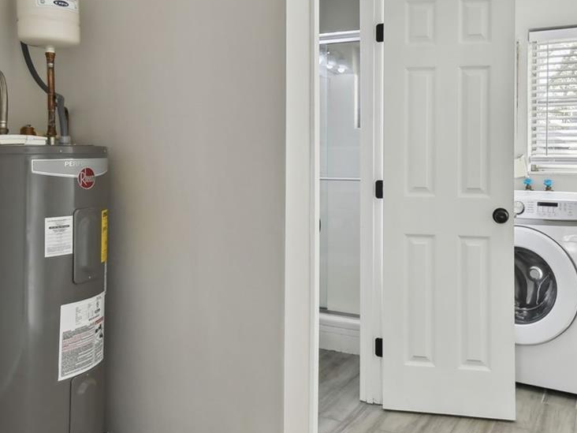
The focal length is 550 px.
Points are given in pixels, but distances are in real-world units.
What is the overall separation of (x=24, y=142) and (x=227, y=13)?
872 millimetres

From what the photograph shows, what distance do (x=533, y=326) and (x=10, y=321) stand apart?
2.25 metres

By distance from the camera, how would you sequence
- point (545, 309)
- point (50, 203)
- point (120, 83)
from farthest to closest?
point (545, 309) → point (120, 83) → point (50, 203)

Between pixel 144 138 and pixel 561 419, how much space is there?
2.20 meters

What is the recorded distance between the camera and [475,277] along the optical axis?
8.09 feet

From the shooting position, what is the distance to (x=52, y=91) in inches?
87.6

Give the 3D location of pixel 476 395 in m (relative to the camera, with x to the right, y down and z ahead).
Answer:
(0.88, 0.82, 2.50)

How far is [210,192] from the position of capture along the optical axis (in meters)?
2.05

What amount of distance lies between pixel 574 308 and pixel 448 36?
1461mm

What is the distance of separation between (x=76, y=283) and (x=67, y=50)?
3.35 ft

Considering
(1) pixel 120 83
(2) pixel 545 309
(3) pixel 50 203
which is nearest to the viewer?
(3) pixel 50 203

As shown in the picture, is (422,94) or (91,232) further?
(422,94)

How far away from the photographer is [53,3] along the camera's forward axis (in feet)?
6.94

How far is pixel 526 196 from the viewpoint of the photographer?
2.69 meters

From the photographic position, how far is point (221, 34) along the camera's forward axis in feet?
6.47

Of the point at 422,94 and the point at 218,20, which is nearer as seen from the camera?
the point at 218,20

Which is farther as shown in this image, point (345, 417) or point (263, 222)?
point (345, 417)

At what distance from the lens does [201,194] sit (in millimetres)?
2073

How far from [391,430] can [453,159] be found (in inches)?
49.0

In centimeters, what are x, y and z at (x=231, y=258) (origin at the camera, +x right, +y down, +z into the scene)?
(-19, 14, 202)

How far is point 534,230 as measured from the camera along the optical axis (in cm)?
268

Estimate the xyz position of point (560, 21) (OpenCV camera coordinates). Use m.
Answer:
(1.81, -1.29, 3.31)

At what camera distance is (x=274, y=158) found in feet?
6.18
